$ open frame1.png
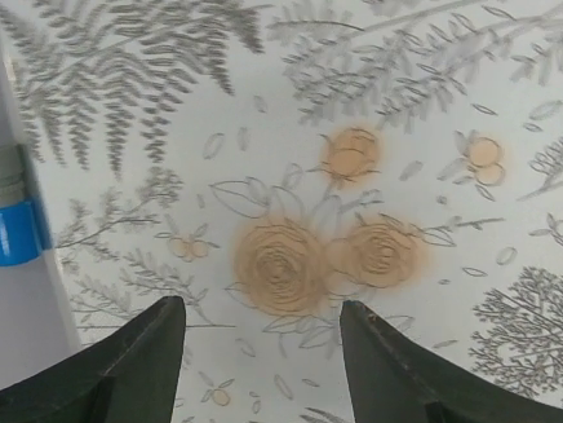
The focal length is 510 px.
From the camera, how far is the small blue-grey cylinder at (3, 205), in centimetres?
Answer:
25.5 centimeters
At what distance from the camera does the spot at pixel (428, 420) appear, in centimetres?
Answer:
6.9 centimeters
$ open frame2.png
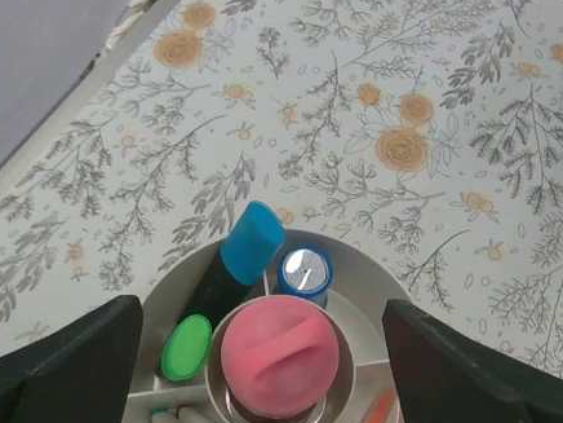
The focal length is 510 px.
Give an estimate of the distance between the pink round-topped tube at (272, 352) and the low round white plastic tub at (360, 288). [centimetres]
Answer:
12.0 centimeters
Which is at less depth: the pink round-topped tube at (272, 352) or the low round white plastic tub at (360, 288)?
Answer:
The pink round-topped tube
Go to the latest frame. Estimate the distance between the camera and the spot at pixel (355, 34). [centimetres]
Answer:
44.4 centimeters
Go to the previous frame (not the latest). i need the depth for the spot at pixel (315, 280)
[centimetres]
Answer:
20.7 centimeters
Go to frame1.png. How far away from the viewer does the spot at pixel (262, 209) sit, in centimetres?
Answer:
20.7 centimeters
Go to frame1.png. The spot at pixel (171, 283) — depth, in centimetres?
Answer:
23.2 centimeters
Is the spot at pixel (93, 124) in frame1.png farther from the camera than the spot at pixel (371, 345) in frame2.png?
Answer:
No
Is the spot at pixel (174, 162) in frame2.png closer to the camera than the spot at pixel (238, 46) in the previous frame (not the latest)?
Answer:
No
